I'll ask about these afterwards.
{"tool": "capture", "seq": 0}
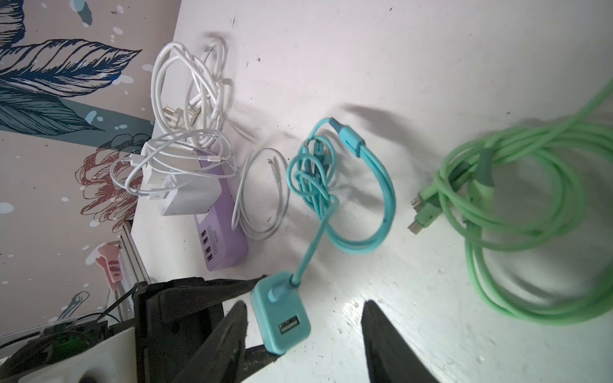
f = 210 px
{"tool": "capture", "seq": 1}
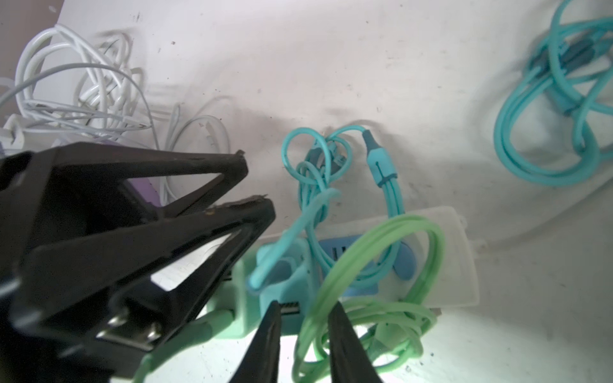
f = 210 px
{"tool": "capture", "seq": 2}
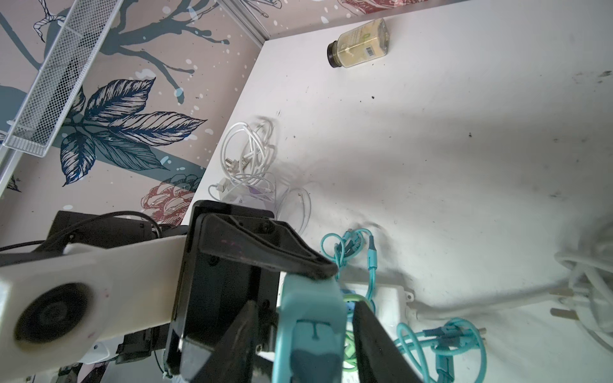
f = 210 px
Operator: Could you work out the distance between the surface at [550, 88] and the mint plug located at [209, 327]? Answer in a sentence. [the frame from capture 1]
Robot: The distance separating the surface at [550, 88] and the mint plug located at [209, 327] is roughly 9.3 in.
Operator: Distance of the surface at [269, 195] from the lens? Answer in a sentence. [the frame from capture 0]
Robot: Seen from the camera, the surface at [269, 195] lies at a depth of 9.9 in.
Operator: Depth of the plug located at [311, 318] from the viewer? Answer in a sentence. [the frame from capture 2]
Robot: The camera's distance to the plug located at [311, 318] comes out to 3.2 in.
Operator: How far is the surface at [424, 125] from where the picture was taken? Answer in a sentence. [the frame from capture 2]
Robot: The camera is separated from the surface at [424, 125] by 12.1 in.
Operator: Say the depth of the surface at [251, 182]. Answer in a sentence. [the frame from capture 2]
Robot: In camera coordinates, the surface at [251, 182] has a depth of 19.9 in.
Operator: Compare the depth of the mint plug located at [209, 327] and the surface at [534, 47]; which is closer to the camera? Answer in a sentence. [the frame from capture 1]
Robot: Of the mint plug located at [209, 327] and the surface at [534, 47], the lower depth value goes to the mint plug located at [209, 327].
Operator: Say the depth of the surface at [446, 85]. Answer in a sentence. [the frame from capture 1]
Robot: The distance from the camera to the surface at [446, 85] is 6.4 in.
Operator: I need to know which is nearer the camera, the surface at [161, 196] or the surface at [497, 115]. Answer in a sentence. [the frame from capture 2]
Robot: Of the two, the surface at [161, 196] and the surface at [497, 115], the one nearest the camera is the surface at [497, 115].
